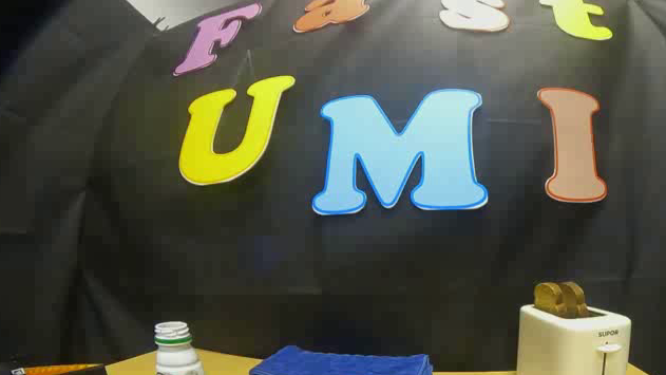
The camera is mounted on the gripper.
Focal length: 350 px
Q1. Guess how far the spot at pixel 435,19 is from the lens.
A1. about 78.2 centimeters

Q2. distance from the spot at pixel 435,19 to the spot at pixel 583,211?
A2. about 66.9 centimeters

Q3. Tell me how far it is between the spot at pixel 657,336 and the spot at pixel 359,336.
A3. about 64.2 centimeters

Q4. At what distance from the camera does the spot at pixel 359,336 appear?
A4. about 61.1 centimeters

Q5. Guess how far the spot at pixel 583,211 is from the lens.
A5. about 54.9 centimeters

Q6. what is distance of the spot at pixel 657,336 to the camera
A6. about 37.0 centimeters

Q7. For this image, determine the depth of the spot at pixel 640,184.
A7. about 51.8 centimeters

